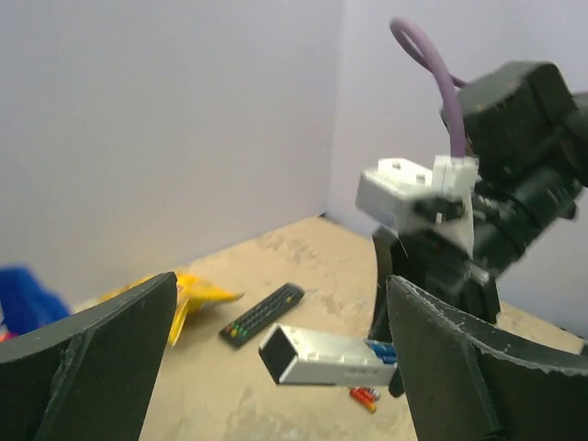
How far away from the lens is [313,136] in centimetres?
98.4

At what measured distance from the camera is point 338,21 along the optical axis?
35.50 inches

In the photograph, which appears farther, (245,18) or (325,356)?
(245,18)

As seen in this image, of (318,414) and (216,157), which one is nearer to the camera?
(318,414)

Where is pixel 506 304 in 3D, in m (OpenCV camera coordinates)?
(0.437, 0.172, 0.750)

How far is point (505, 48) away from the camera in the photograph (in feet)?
2.203

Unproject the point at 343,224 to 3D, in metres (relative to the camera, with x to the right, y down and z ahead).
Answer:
(0.133, 0.004, 1.107)

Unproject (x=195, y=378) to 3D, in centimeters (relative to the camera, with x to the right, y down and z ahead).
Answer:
(-16.0, 23.7, 54.5)

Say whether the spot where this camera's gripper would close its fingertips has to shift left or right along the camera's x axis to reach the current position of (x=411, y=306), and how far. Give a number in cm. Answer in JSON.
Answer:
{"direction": "right", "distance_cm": 4.4}

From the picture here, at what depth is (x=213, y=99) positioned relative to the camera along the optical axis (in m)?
0.739

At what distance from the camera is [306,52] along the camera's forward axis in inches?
34.10

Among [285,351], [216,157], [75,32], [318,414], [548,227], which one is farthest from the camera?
[216,157]

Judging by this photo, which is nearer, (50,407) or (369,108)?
(50,407)

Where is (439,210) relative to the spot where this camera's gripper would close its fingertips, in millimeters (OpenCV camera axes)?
(84, -31, 47)

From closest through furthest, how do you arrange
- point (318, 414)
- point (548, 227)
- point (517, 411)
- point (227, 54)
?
point (517, 411), point (548, 227), point (318, 414), point (227, 54)

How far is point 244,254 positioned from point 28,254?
0.424m

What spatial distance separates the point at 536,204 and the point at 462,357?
217mm

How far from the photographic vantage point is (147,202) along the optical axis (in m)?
0.713

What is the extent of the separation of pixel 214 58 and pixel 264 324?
0.524 metres

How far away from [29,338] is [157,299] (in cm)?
4.7

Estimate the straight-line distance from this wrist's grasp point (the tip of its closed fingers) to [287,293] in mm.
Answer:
569

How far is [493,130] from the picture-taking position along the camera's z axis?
228mm

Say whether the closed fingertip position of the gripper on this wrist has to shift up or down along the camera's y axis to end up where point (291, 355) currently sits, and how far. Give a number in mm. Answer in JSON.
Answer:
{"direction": "down", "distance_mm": 50}

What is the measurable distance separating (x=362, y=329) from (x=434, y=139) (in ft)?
1.531

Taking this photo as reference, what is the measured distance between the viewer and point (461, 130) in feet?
0.682

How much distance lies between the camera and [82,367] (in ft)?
0.272

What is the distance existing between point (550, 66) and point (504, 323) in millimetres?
604
